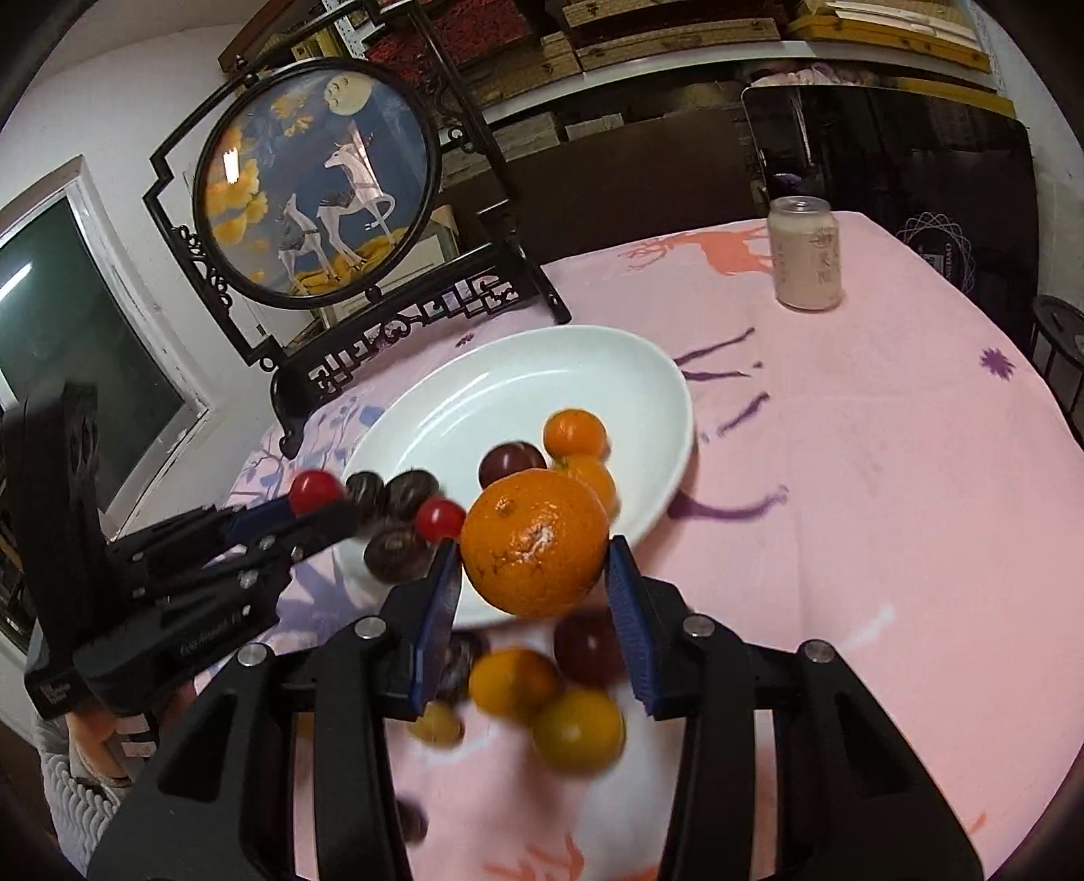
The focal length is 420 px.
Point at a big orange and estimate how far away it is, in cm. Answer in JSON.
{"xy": [536, 530], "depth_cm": 10.7}
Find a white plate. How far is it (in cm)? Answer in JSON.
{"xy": [498, 393], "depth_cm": 35.0}
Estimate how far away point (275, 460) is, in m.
0.480
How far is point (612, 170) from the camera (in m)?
0.892
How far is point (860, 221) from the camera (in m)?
0.361
